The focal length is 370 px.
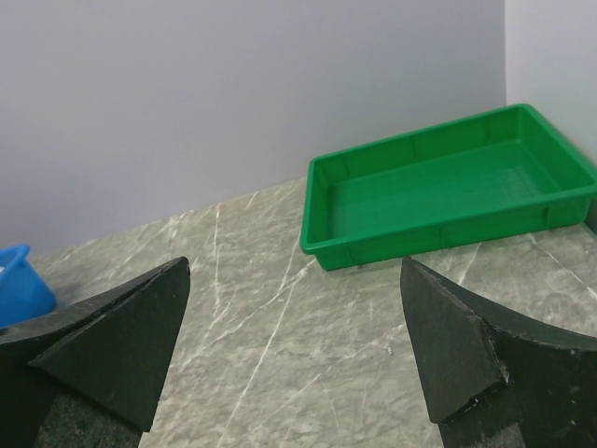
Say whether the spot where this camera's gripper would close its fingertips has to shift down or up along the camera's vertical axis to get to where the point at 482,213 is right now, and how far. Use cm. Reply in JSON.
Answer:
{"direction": "up", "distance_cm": 3.0}

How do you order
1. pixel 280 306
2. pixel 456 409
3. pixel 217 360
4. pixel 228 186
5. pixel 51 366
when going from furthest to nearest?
1. pixel 228 186
2. pixel 280 306
3. pixel 217 360
4. pixel 456 409
5. pixel 51 366

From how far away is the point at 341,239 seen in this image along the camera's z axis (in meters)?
0.49

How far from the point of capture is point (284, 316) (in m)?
0.50

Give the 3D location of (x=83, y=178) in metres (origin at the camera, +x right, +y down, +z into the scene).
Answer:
(-0.479, -0.095, 0.783)

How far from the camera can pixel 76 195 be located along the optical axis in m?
0.81

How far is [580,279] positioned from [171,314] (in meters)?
0.44

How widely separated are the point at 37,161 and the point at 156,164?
25.0cm

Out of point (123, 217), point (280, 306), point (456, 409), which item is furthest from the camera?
point (123, 217)

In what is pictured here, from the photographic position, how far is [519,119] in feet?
1.94

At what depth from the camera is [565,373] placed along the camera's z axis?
0.176 feet

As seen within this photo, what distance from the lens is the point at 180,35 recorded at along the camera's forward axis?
0.61 meters

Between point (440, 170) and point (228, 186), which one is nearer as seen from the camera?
point (440, 170)

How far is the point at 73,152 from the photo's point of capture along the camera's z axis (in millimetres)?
744

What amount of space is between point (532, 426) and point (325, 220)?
54.1cm

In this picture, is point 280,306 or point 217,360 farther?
point 280,306

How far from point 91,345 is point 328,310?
0.42 m

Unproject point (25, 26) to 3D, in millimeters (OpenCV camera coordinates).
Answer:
(-464, -325, 602)

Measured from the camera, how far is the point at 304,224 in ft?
1.77

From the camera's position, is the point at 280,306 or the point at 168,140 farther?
the point at 168,140

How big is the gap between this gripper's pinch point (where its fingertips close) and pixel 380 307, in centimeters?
33.8

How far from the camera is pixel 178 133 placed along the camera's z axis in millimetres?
716

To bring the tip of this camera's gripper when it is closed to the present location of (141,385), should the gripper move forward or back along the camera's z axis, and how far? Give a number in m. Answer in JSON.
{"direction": "back", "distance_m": 0.041}

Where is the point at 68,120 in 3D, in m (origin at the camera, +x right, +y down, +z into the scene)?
(-0.459, -0.197, 0.702)

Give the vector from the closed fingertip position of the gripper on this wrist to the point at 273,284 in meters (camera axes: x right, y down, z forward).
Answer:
(-0.044, 0.074, 0.407)

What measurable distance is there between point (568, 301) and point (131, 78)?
733mm

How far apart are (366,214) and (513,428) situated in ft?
1.77
